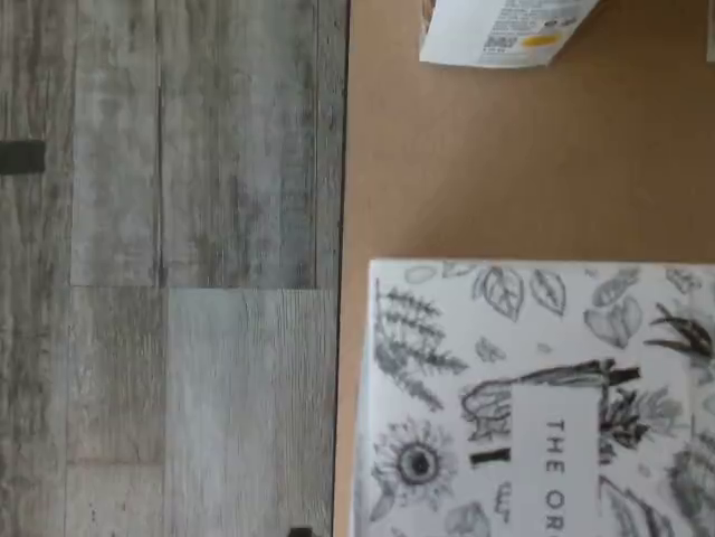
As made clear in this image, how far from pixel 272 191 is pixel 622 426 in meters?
0.290

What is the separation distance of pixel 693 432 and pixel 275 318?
281 mm

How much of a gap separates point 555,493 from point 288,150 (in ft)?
0.970

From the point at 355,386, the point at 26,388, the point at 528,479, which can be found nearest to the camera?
the point at 528,479

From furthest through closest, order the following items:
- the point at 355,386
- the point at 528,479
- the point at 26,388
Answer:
the point at 26,388 > the point at 355,386 > the point at 528,479

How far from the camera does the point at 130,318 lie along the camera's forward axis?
373mm

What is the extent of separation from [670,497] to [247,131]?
0.313m

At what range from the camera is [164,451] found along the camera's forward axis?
37.2 cm

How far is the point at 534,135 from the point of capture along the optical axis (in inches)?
11.91

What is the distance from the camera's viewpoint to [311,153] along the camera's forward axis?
37.7 centimetres

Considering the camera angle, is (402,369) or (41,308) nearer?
(402,369)

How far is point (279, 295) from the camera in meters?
0.375

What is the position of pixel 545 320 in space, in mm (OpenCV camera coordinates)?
(31, 7, 116)

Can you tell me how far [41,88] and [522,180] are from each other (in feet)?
0.882

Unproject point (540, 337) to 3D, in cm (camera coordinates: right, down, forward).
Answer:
(3.0, 1.0, 11.5)

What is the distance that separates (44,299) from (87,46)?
14.2 cm

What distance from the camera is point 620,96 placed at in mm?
303

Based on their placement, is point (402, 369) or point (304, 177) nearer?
point (402, 369)

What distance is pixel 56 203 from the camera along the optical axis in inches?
14.77

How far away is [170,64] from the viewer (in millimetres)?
378

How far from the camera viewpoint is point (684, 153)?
30.3 cm

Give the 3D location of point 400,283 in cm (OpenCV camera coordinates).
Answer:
(0.6, 0.1, 11.9)

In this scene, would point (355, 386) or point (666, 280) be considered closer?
point (666, 280)
